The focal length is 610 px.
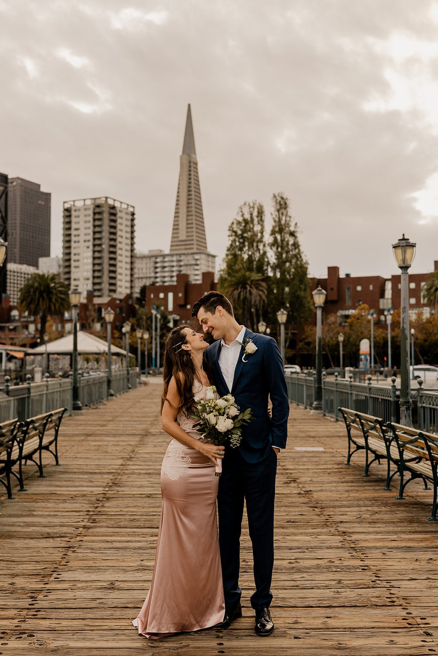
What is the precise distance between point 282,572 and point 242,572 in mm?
349

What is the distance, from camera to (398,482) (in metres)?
9.13

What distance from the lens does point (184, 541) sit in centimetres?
388

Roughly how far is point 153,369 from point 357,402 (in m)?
53.4

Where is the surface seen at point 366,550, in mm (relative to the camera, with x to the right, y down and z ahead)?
(1402, 2114, 5790)

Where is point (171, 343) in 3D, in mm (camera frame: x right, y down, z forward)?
(-315, 100, 4035)

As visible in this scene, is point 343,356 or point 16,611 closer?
point 16,611

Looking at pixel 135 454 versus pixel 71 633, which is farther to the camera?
pixel 135 454

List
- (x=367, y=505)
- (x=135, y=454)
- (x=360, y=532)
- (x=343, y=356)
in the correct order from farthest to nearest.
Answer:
(x=343, y=356), (x=135, y=454), (x=367, y=505), (x=360, y=532)

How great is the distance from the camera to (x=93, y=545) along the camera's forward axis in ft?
19.6

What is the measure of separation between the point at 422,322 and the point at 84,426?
2471 inches

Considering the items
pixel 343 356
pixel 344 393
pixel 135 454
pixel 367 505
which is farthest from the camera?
pixel 343 356

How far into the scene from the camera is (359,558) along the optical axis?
18.2ft

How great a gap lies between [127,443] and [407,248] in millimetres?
7432

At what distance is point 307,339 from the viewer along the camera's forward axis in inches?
3003

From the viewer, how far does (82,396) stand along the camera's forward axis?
22670mm

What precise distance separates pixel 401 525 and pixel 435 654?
10.3 feet

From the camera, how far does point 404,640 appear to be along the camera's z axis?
3.82 metres

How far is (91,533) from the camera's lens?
252 inches

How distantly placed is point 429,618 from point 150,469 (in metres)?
6.68

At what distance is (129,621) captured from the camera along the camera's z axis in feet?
13.6

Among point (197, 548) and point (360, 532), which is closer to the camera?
point (197, 548)

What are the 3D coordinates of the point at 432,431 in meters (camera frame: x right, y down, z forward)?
(3.88, 1.88, 11.11)
